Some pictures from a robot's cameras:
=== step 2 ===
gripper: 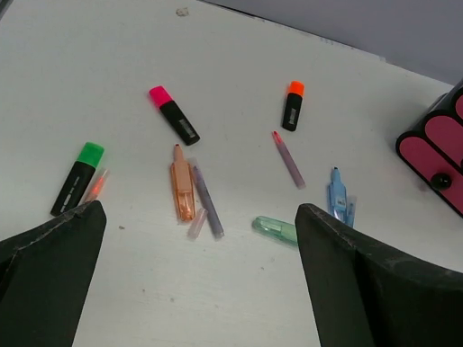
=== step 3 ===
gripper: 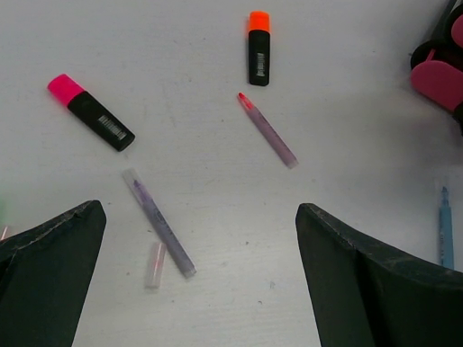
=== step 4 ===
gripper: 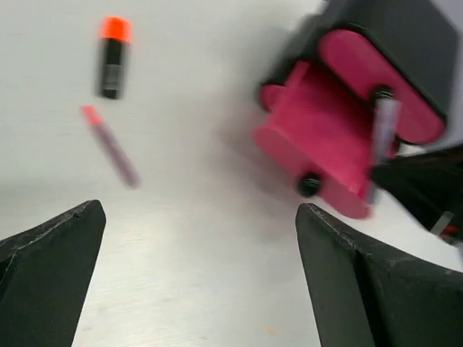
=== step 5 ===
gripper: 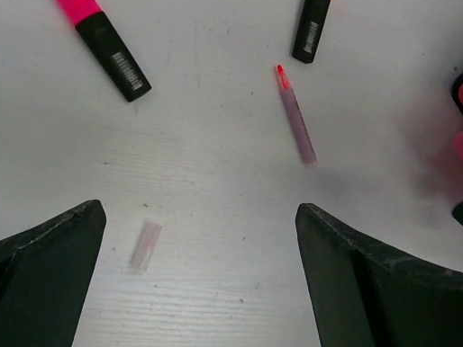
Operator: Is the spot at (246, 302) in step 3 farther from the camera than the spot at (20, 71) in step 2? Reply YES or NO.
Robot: NO
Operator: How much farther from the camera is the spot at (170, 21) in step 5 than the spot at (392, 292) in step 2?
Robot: 241 mm
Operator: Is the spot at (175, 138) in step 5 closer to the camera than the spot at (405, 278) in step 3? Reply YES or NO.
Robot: NO
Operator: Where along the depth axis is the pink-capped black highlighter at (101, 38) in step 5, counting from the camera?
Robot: about 273 mm
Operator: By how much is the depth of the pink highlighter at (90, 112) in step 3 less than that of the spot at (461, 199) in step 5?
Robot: 89 mm
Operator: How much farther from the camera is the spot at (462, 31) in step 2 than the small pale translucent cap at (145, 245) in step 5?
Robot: 483 mm
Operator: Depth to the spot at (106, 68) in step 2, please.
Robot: about 536 mm
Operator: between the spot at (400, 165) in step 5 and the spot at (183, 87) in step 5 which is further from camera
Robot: the spot at (400, 165) in step 5
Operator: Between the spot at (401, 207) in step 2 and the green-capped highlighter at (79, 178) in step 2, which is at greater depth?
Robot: the spot at (401, 207) in step 2
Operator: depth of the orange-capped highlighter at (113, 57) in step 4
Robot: about 399 mm
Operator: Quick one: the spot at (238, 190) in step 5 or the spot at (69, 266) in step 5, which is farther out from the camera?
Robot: the spot at (238, 190) in step 5
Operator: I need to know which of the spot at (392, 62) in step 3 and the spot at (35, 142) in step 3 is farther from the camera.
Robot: the spot at (392, 62) in step 3
